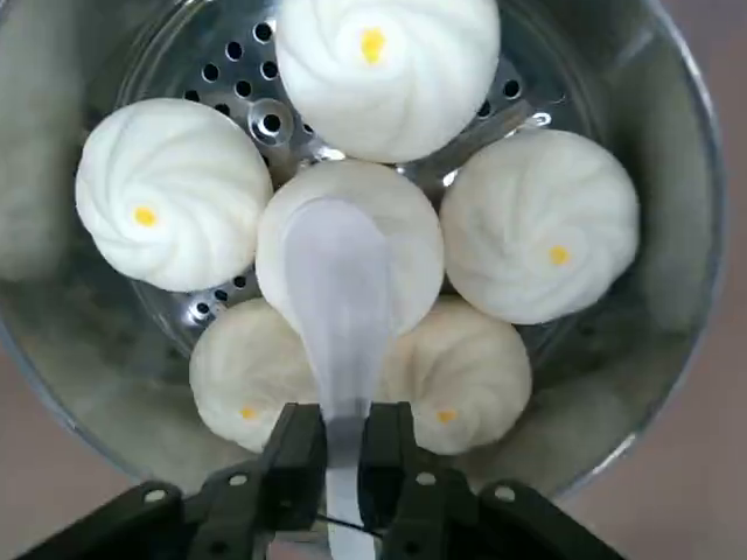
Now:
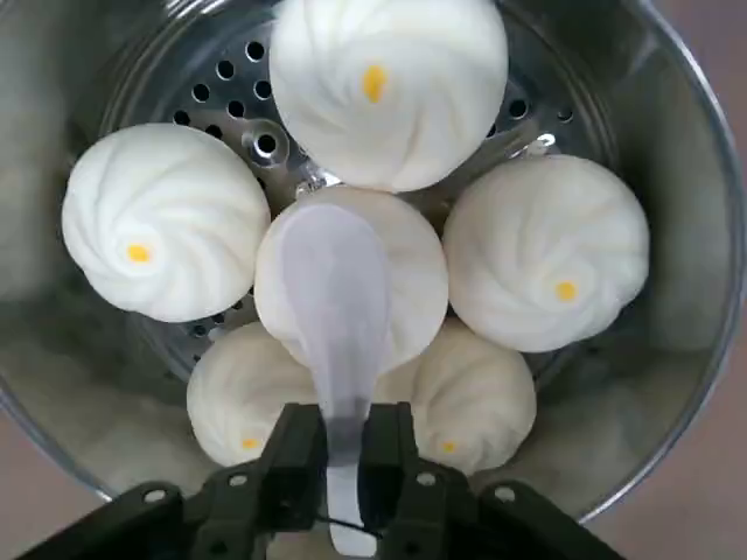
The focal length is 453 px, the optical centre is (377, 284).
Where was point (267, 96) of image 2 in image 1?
[274, 76]
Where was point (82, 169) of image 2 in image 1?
[96, 138]
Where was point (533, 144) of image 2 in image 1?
[527, 122]
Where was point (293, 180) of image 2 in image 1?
[296, 158]
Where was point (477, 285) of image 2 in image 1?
[472, 254]
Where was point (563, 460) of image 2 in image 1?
[558, 435]
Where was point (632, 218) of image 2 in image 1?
[622, 189]
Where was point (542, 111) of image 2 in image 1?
[534, 92]
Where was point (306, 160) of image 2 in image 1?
[308, 138]
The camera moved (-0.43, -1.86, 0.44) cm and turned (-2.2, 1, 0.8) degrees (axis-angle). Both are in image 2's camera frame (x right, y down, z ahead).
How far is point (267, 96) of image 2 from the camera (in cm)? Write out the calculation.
In image 1: (274, 76)
Lens distortion: small
Corrected for the turn = (274, 76) rotated by (2.2, -1, -0.8) degrees = (261, 55)
Shift in y = 55 − 96 = -41 px
Pixels from centre = 55 − 284 = -229 px
Depth = (focal length × move down − pixels from centre × move ahead) / shift = (453 × (-1.86) − (-229) × 0.44) / (-41) = (-842.58 − (-100.76)) / (-41) = -741.82 / (-41) = 18.1 cm
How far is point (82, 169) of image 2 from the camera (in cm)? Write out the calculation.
In image 1: (96, 138)
Lens distortion: small
Corrected for the turn = (96, 138) rotated by (2.2, -1, -0.8) degrees = (79, 121)
Shift in y = 121 − 169 = -48 px
Pixels from centre = 121 − 284 = -163 px
Depth = (focal length × move down − pixels from centre × move ahead) / shift = (453 × (-1.86) − (-163) × 0.44) / (-48) = (-842.58 − (-71.72)) / (-48) = -770.86 / (-48) = 16.1 cm
